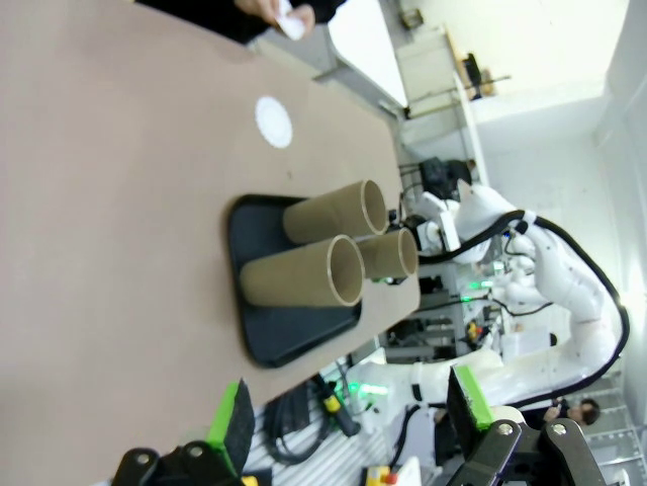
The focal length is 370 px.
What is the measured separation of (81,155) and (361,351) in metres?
0.91

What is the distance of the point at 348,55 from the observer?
98.9cm

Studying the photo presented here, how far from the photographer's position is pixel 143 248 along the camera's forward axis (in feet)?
1.28

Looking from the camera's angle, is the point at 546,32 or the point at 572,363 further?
the point at 546,32

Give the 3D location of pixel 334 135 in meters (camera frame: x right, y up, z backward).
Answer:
(0.020, 0.256, -0.815)

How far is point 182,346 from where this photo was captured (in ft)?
1.35

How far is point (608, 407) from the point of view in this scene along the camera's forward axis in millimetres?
3474

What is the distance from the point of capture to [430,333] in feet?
9.43

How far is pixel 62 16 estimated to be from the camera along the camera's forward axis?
11.71 inches

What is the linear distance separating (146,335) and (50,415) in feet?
0.48

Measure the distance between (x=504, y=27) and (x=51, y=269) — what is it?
17.147 ft

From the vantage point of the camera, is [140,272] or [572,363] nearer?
[140,272]

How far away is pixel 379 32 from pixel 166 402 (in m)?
1.46

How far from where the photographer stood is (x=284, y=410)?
719mm

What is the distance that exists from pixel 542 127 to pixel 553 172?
822 mm

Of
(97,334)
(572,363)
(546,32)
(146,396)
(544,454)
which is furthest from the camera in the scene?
(546,32)

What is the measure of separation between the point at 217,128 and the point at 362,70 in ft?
2.36

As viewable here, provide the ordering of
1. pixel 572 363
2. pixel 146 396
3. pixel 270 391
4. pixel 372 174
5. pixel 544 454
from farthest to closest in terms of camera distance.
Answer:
pixel 372 174 > pixel 572 363 > pixel 270 391 > pixel 146 396 > pixel 544 454

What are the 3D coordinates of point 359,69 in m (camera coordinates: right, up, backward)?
(0.105, 0.550, -1.046)

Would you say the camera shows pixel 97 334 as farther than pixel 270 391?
No

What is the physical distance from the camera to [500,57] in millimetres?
3918

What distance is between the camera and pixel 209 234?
478 millimetres

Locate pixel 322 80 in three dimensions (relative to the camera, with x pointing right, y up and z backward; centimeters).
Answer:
(-0.9, 61.2, -125.9)
